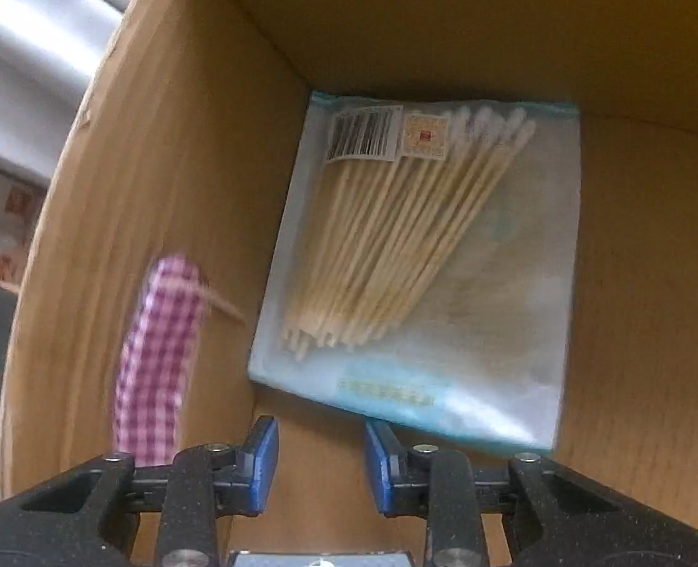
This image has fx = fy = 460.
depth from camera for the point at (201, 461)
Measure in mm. around 83 mm
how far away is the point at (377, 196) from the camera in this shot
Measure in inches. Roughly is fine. around 7 in
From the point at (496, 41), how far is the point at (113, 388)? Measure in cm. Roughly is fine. around 17 cm
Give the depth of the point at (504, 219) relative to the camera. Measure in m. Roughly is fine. around 0.16 m
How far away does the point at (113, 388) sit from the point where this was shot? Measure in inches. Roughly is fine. around 5 in
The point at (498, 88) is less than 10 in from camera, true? yes
